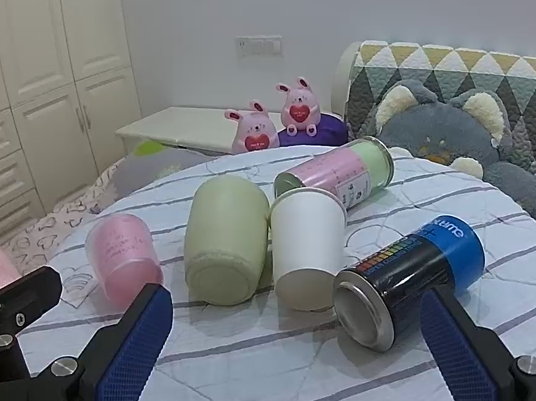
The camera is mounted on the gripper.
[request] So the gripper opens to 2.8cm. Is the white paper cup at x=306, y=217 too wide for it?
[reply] Yep.
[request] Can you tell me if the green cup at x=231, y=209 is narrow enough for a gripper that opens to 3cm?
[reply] Nope.
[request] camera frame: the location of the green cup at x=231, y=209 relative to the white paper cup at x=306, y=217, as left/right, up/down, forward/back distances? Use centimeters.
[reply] left 6.3, up 0.6, forward 1.2
